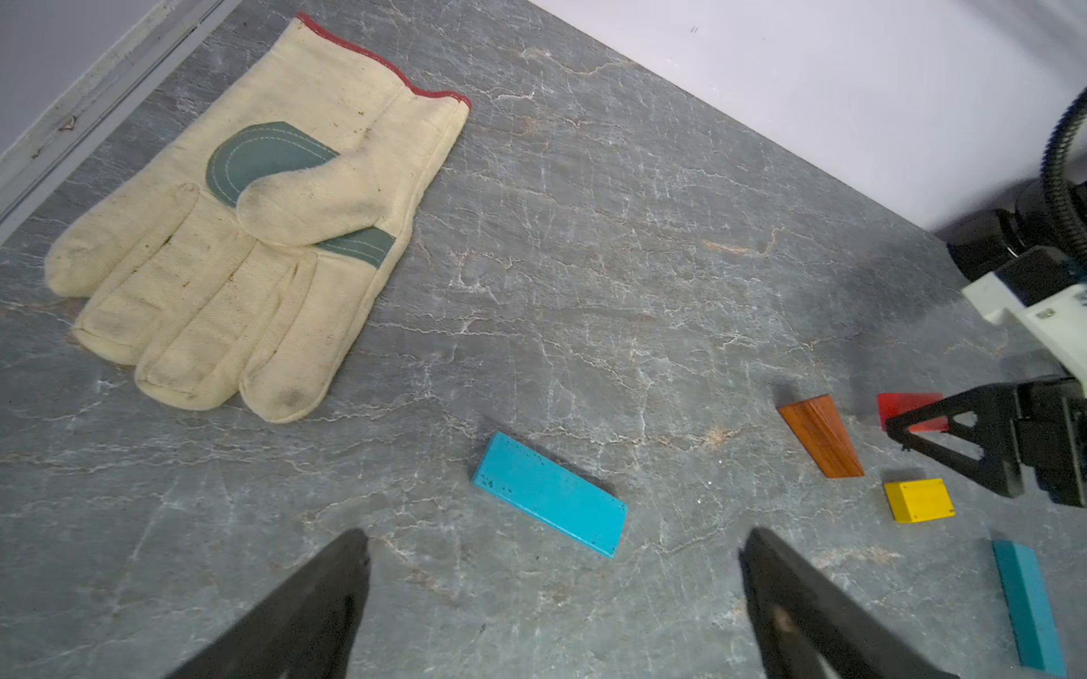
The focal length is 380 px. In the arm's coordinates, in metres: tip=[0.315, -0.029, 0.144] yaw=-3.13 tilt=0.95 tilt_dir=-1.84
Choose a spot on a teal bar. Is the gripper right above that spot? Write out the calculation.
Teal bar: pixel (518, 475)
Going straight down, the gripper lands at: (461, 535)
Gap right in the picture ≈ 0.027 m
Gap up in the picture ≈ 0.029 m
Picture right, in the arm's axes = (cos(yaw), sin(yaw)) = (cos(-3.13), sin(-3.13)) = (-1.000, -0.012)
Picture up, in the arm's axes = (-sin(yaw), cos(yaw)) = (0.012, -1.000)
Move = gap right × picture right + gap up × picture up = 0.027 × (-1.000, -0.012) + 0.029 × (0.012, -1.000) = (-0.027, -0.029) m
New position = tip + move = (0.315, -0.029) + (-0.027, -0.029) = (0.288, -0.058) m
Length of the move = √((-0.027)² + (-0.029)²) = 0.040 m
Lined up (within 0.02 m)? 0.040 ≥ 0.02, so no
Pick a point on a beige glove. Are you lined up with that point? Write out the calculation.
Beige glove: pixel (232, 300)
Going straight down, the gripper lands at: (461, 535)
Gap right in the picture ≈ -0.129 m
Gap up in the picture ≈ 0.104 m
Picture right, in the arm's axes = (cos(yaw), sin(yaw)) = (cos(-3.13), sin(-3.13)) = (-1.000, -0.012)
Picture up, in the arm's axes = (-sin(yaw), cos(yaw)) = (0.012, -1.000)
Move = gap right × picture right + gap up × picture up = -0.129 × (-1.000, -0.012) + 0.104 × (0.012, -1.000) = (0.130, -0.102) m
New position = tip + move = (0.315, -0.029) + (0.130, -0.102) = (0.445, -0.131) m
Length of the move = √(0.130² + (-0.102)²) = 0.165 m
Lined up (within 0.02 m)? 0.165 ≥ 0.02, so no
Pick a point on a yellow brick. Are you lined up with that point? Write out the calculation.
Yellow brick: pixel (919, 501)
Going straight down, the gripper lands at: (461, 535)
Gap right in the picture ≈ 0.368 m
Gap up in the picture ≈ 0.019 m
Picture right, in the arm's axes = (cos(yaw), sin(yaw)) = (cos(-3.13), sin(-3.13)) = (-1.000, -0.012)
Picture up, in the arm's axes = (-sin(yaw), cos(yaw)) = (0.012, -1.000)
Move = gap right × picture right + gap up × picture up = 0.368 × (-1.000, -0.012) + 0.019 × (0.012, -1.000) = (-0.368, -0.023) m
New position = tip + move = (0.315, -0.029) + (-0.368, -0.023) = (-0.053, -0.052) m
Length of the move = √((-0.368)² + (-0.023)²) = 0.369 m
Lined up (within 0.02 m)? 0.369 ≥ 0.02, so no
